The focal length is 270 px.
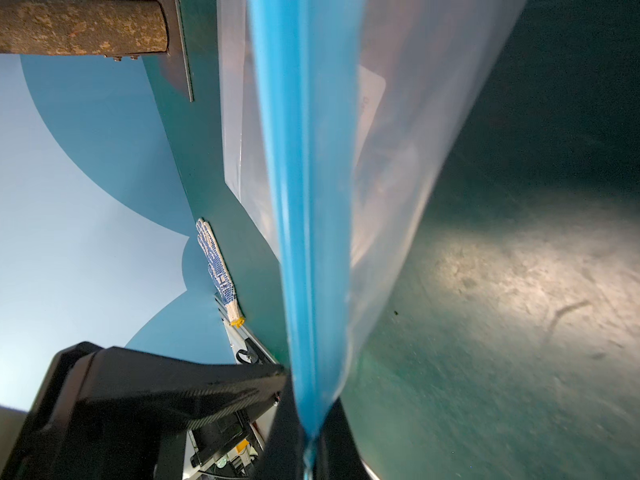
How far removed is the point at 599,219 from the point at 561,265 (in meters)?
0.019

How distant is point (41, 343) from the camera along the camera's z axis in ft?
1.841

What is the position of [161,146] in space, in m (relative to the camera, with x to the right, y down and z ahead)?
(-0.375, -0.206, 0.593)

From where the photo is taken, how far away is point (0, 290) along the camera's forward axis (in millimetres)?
497

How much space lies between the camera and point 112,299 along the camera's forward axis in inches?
24.31

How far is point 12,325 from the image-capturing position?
523 mm

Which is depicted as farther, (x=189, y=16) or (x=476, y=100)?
(x=189, y=16)

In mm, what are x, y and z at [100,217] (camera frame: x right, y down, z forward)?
(-495, -48, 562)

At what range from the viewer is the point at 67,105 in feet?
1.597

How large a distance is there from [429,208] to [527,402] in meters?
0.095

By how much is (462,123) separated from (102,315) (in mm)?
798

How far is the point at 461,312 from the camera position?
14.7cm

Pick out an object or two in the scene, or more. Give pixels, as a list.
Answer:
- zipper (303,208)

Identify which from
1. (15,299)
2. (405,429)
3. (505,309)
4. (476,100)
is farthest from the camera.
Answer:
(15,299)

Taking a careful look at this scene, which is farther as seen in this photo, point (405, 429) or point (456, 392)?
point (405, 429)

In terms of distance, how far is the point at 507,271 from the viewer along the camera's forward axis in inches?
4.84

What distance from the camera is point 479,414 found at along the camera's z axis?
6.38 inches

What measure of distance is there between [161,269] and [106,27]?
508 mm
